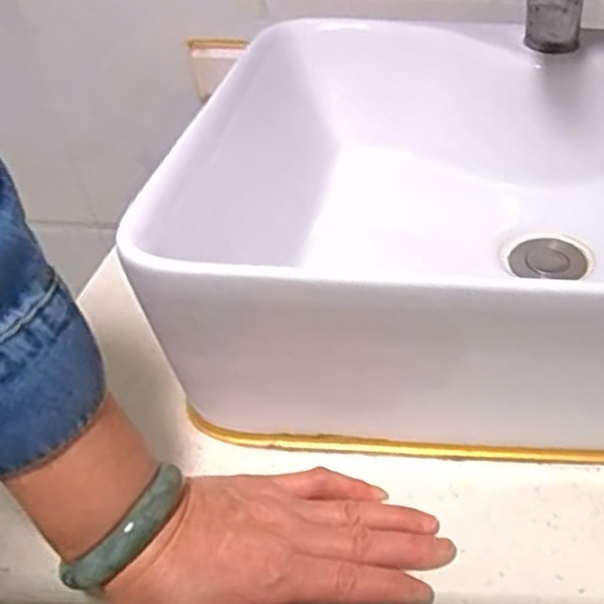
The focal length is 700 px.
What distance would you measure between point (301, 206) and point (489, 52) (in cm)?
21.1

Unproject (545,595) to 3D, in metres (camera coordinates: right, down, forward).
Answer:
(0.123, 0.149, 0.330)

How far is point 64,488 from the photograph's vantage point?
1.087 ft

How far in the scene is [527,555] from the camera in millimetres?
346

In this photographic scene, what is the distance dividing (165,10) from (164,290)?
1.677 ft

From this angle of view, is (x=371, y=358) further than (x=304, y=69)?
No

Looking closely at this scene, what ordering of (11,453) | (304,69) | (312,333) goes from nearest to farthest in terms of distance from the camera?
1. (11,453)
2. (312,333)
3. (304,69)

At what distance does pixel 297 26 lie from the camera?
1.983ft

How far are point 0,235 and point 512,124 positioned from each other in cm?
40.6

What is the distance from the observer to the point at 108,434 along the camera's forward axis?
34.7cm

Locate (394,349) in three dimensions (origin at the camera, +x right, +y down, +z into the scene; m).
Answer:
(0.050, 0.025, 0.356)

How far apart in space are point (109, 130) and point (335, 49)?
35.4 cm

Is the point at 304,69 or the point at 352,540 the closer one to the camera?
the point at 352,540

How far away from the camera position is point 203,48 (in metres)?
0.789

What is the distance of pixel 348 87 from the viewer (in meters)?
0.611

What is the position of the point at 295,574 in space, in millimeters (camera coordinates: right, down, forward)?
(0, 129, 337)

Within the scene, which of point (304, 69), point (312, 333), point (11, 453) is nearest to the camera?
point (11, 453)

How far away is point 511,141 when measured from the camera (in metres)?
0.570

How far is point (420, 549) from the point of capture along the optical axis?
35.0 cm

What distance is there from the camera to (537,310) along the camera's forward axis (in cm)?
32.3
